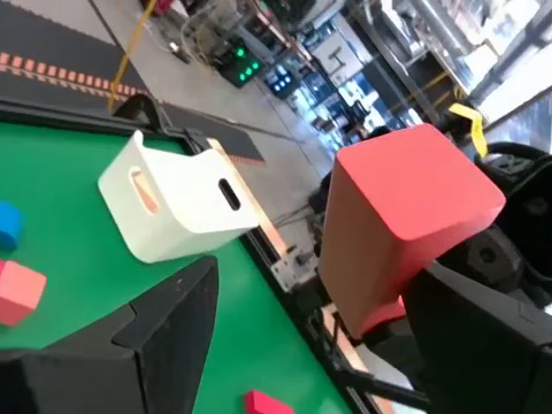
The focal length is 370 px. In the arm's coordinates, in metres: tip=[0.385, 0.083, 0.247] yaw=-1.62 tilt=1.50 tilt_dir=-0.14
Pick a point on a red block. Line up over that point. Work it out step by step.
Red block: pixel (414, 199)
Spot straight below the gripper: (305, 275)
Gap right in the image ≈ -0.009 m (as if seen from straight overhead; perspective puts the point's pixel right of the landing spot)
Gap up in the image ≈ -0.012 m (as if seen from straight overhead; perspective puts the point's pixel above the landing spot)
Image right, in the arm's axes = (cos(yaw), sin(yaw)) = (cos(-1.62), sin(-1.62)) = (-0.049, -0.999)
Image up, in the arm's axes = (-sin(yaw), cos(yaw)) = (0.999, -0.049)
Move = gap right * image right + gap up * image up = -0.009 * (-0.049, -0.999) + (-0.012) * (0.999, -0.049) = (-0.012, 0.010) m
New position = tip + move = (0.385, 0.083) + (-0.012, 0.010) = (0.373, 0.093) m
Distance to move = sqrt((-0.012)^2 + 0.010^2) = 0.016 m
Lined up before moving (within 0.02 m)? 0.016 < 0.02, so yes
